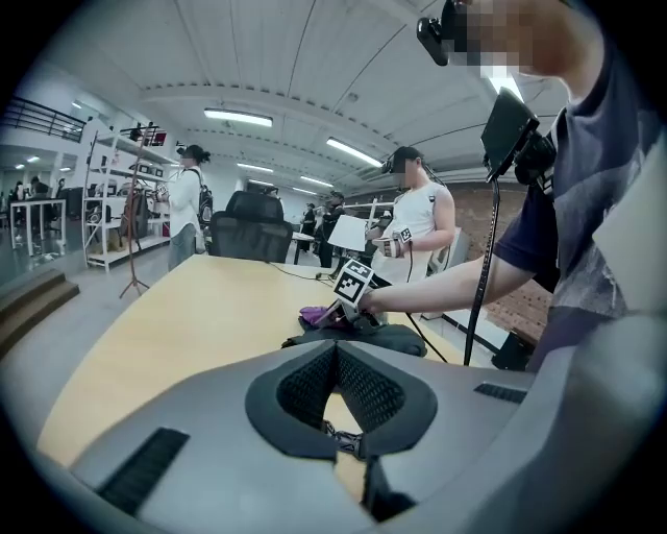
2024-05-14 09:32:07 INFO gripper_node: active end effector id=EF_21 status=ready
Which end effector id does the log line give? The end effector id in the log line is EF_21.
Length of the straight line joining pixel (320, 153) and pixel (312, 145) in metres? 0.45 meters
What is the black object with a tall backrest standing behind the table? An office chair.
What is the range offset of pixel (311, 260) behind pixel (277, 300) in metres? 3.64 meters
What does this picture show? It shows a wide-angle view of a person reaching over a light wooden table in a busy workshop-like room, with other people standing in the background.
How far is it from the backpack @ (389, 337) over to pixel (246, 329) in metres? 0.37 meters
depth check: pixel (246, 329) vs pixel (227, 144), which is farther Pixel (227, 144)
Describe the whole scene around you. You are over a pale wooden table in a large, bright indoor workspace with a white ceiling and strip lights. A person on the right reaches across the table towards dark and purple items, with a black-and-white patterned cube near their hand. Behind the table are a black office chair, white shelving and several other people, some wearing headgear.
